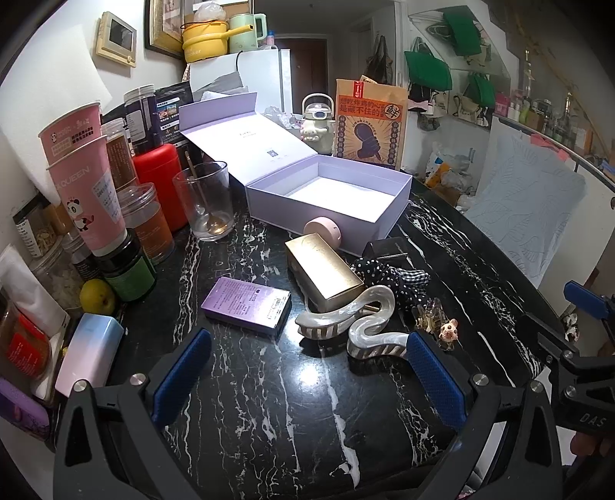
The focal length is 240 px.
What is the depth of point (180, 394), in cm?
7.2
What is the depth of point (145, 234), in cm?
27.9
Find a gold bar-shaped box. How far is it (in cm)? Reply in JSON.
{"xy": [323, 269], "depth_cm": 24.3}
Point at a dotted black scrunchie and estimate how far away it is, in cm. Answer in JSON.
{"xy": [388, 278], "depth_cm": 22.4}
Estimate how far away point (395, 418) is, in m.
0.156
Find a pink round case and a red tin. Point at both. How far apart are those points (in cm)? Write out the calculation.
Pink round case: pixel (323, 230), depth ≈ 29.1 cm
Red tin: pixel (159, 180), depth ≈ 31.2 cm
Gap in the image plane ≈ 27.3 cm
Depth gap = 31.2 - 29.1 = 2.1 cm
Total distance = √(gap in the image plane² + depth gap²) = √(27.3² + 2.1²) = 27.4 cm
